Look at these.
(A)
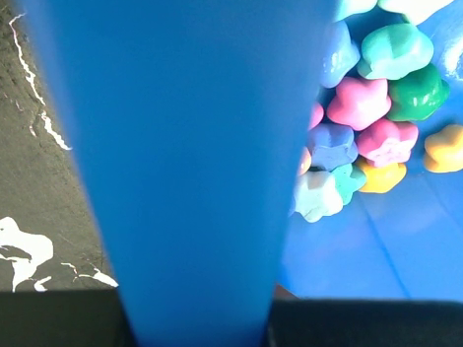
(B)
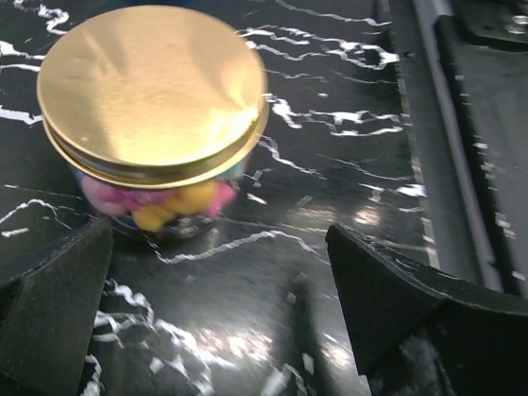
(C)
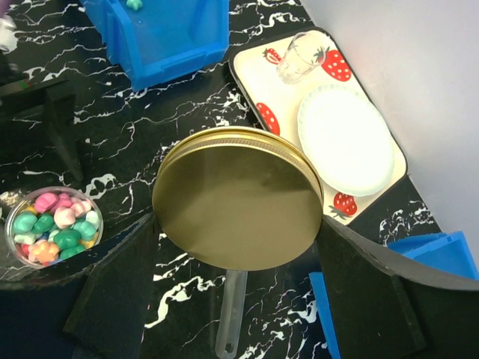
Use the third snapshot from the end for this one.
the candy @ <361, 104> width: 2.3 cm
